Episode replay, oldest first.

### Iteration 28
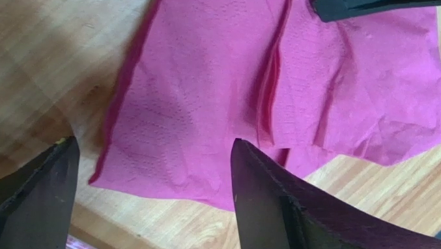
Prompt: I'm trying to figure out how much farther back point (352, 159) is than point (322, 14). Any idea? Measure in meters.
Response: How much farther point (352, 159) is than point (322, 14) from the camera: 0.070 m.

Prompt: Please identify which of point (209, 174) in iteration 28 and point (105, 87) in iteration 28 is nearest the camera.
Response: Of point (209, 174) in iteration 28 and point (105, 87) in iteration 28, the camera is closer to point (105, 87) in iteration 28.


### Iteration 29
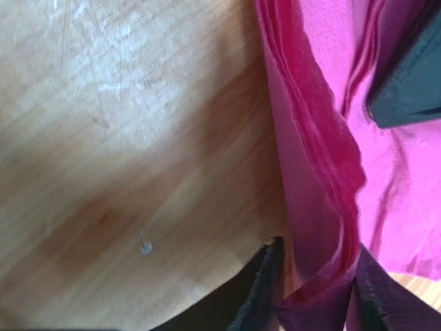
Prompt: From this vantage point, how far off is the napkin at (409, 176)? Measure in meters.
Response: The depth at the napkin at (409, 176) is 0.177 m.

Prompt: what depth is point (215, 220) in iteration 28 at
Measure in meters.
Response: Seen from the camera, point (215, 220) in iteration 28 lies at a depth of 0.207 m.

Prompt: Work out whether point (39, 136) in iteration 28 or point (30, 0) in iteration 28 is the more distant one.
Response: Given point (39, 136) in iteration 28 and point (30, 0) in iteration 28, the farther one from the lens is point (39, 136) in iteration 28.

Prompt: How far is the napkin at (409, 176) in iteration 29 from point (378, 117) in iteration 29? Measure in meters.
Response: A straight line from the napkin at (409, 176) in iteration 29 to point (378, 117) in iteration 29 would be 0.038 m long.

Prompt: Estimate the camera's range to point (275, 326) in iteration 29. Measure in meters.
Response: Measured from the camera, point (275, 326) in iteration 29 is 0.117 m away.

